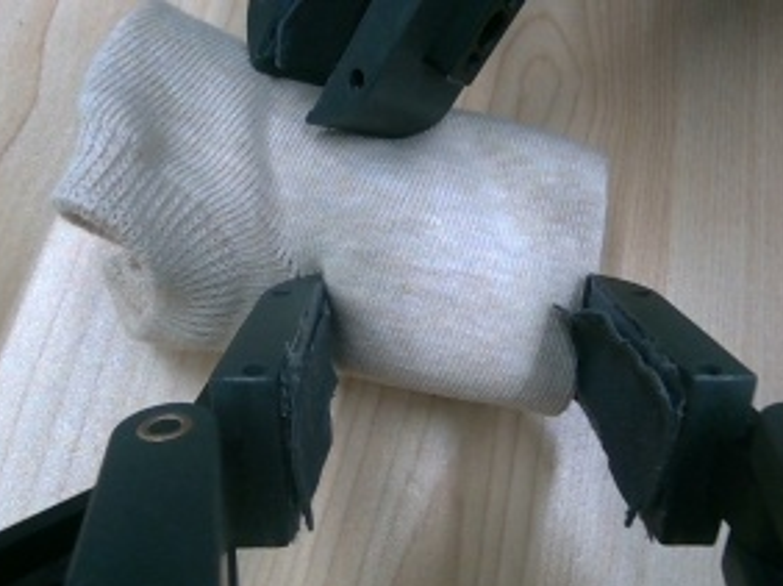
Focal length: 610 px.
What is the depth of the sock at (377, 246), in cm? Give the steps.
True span ≈ 7.1 cm
Edges: (79, 144), (552, 306)
Apparent span = √((552 - 79)² + (306 - 144)²) = 500 px
Distance from the camera = focal length · true span / apparent span = 610 · 7.1 / 500 = 8.7 cm
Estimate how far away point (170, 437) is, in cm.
6.1
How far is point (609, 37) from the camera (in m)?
0.153
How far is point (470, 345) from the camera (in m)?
0.091
